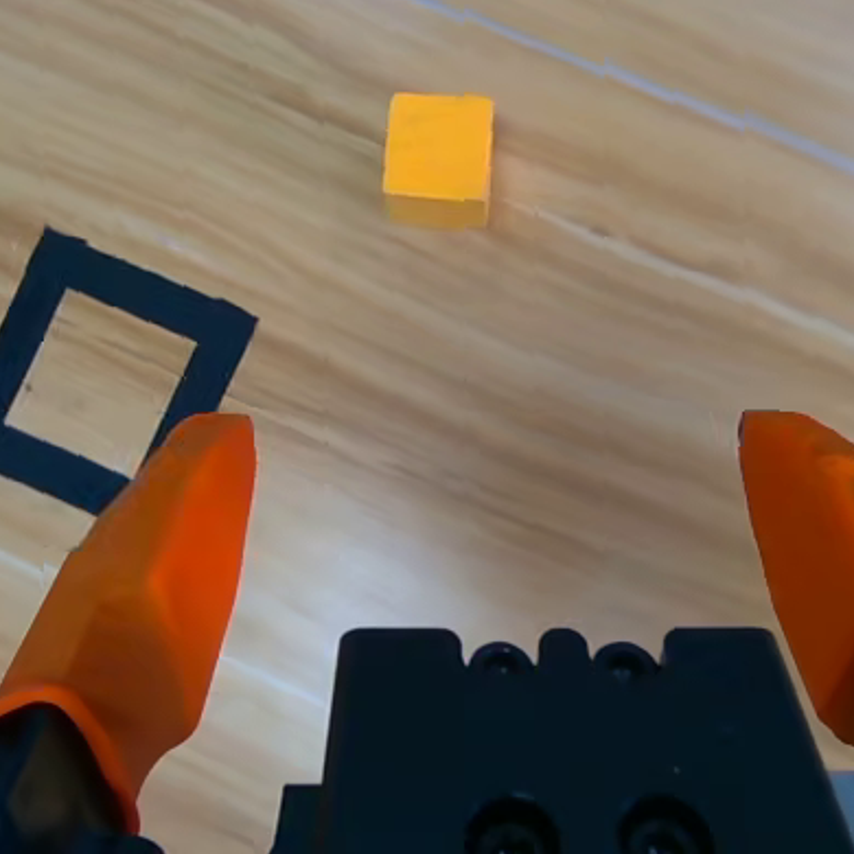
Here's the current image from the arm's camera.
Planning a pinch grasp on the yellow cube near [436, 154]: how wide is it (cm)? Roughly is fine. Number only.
4
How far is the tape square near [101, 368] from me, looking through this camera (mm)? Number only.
359
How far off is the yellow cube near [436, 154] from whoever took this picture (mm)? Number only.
321
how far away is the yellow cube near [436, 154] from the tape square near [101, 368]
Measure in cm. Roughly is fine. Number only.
17
